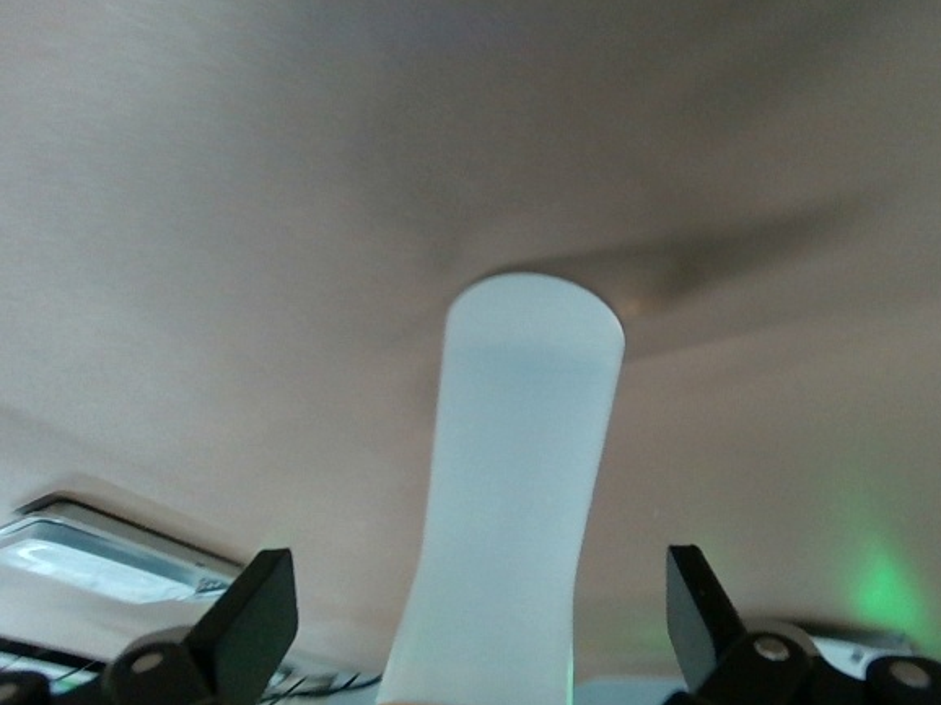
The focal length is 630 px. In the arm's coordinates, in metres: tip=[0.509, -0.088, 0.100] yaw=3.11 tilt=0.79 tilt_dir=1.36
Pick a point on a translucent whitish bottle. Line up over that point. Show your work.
Translucent whitish bottle: at (533, 342)
Going straight down, the gripper lands at: (538, 282)
Gap right in the picture ~ 0.001 m
Gap up in the picture ~ -0.008 m
Picture right, in the arm's axes = (cos(yaw), sin(yaw)) = (cos(3.11), sin(3.11)) = (-1.000, 0.032)
Picture up, in the arm's axes = (-sin(yaw), cos(yaw)) = (-0.032, -1.000)
Move = gap right * picture right + gap up * picture up = 0.001 * (-1.000, 0.032) + (-0.008) * (-0.032, -1.000) = (-0.001, 0.008) m
New position = tip + move = (0.509, -0.088) + (-0.001, 0.008) = (0.508, -0.080) m
Length of the move = sqrt((-0.001)**2 + 0.008**2) = 0.008 m
Lined up before moving (within 0.02 m)? 0.008 < 0.02, so yes
